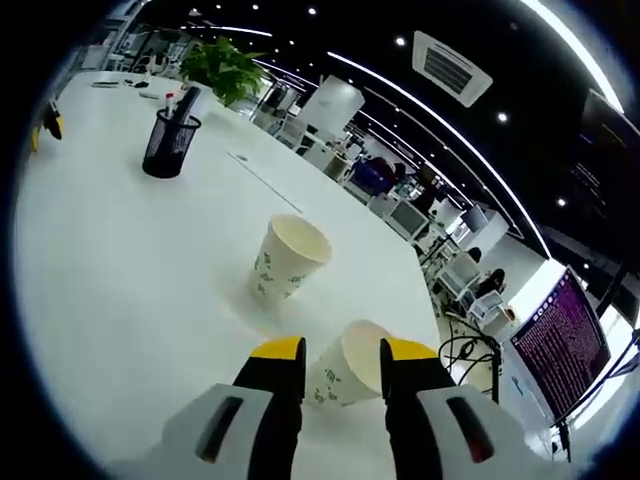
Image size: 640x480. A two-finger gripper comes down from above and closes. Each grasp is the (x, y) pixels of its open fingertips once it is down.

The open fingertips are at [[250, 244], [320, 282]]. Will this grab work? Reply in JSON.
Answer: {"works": true}

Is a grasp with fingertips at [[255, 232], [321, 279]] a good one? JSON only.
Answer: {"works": true}

